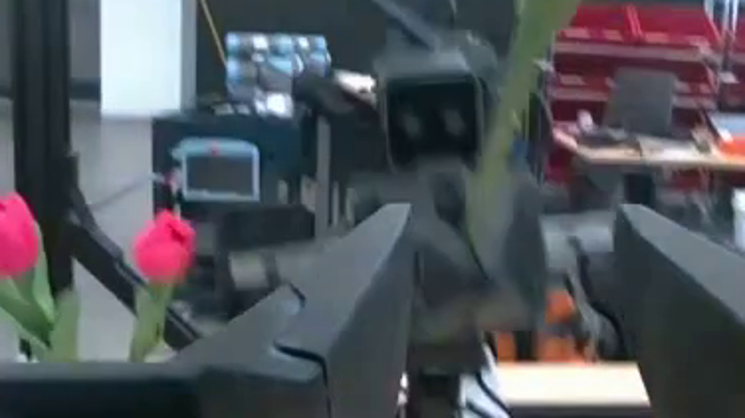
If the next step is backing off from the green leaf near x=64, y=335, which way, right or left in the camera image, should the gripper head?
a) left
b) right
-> b) right
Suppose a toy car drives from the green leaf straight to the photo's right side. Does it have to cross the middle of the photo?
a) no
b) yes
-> b) yes
